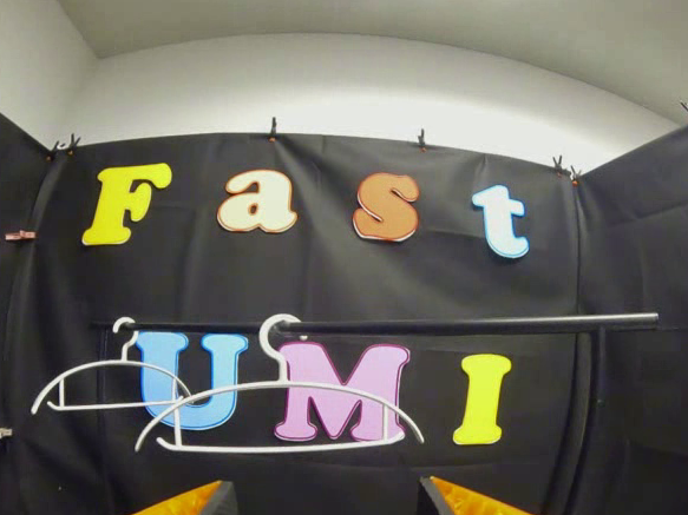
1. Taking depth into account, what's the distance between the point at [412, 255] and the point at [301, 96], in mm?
Approximately 1007 millimetres
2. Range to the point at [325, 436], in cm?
Approximately 84 centimetres
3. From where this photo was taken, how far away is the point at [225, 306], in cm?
Approximately 95 centimetres
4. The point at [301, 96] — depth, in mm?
Approximately 1531 millimetres
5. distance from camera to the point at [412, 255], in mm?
Approximately 1059 millimetres
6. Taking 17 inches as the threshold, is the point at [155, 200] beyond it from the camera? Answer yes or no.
Yes
